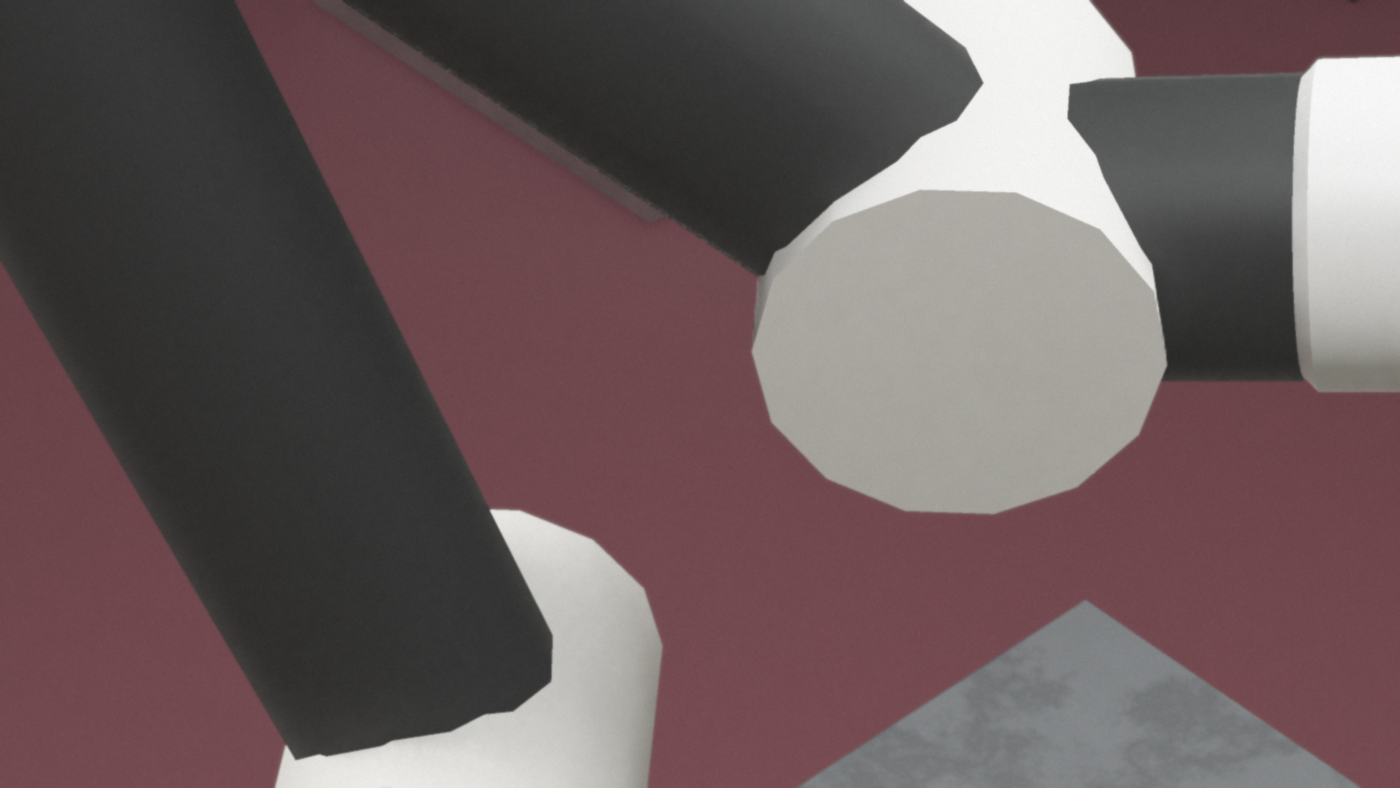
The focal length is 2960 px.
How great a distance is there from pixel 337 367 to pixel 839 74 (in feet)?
0.36

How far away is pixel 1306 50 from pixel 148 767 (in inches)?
49.70

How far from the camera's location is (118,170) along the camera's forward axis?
521mm

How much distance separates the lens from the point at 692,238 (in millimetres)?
2388

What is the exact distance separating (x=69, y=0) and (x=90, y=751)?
1484mm

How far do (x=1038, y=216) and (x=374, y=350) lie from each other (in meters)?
0.13

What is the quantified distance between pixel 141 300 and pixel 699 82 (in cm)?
10.9

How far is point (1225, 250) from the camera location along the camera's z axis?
56.3 centimetres

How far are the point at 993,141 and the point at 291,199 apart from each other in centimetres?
13.3

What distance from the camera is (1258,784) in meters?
0.86

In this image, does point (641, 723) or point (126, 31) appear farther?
point (641, 723)

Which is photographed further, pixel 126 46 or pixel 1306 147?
pixel 1306 147

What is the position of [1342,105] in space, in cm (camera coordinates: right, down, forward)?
(12.2, -5.5, 56.2)

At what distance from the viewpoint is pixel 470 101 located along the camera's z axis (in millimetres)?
2534

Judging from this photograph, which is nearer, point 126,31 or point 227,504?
point 126,31

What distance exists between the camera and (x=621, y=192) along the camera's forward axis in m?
2.41

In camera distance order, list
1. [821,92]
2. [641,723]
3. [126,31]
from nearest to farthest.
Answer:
[126,31] → [821,92] → [641,723]

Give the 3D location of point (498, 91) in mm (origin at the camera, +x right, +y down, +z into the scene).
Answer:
(-37, -56, 545)

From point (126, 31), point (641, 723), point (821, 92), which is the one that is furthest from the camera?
point (641, 723)

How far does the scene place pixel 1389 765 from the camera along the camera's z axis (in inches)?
75.61

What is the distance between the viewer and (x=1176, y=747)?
873 millimetres

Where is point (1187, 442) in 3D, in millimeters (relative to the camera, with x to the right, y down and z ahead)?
(360, 36, 2183)

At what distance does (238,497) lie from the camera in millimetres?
562
